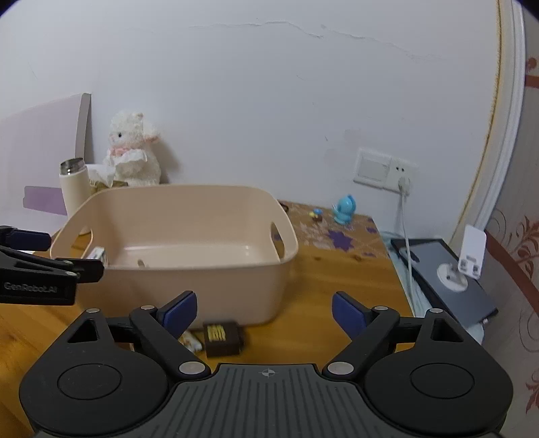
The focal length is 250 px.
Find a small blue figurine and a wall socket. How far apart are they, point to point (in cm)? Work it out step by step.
Small blue figurine: at (343, 212), depth ≈ 57.6 cm
Wall socket: at (380, 170), depth ≈ 59.0 cm
Offset in the image plane ≈ 15.9 cm
Depth offset = 59.0 - 57.6 = 1.4 cm
Total distance = √(offset in the image plane² + depth offset²) = √(15.9² + 1.4²) = 16.0 cm
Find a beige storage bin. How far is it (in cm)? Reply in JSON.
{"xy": [202, 239], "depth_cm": 43.8}
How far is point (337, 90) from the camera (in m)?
0.504
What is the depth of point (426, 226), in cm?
65.8
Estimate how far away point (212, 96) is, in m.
0.539
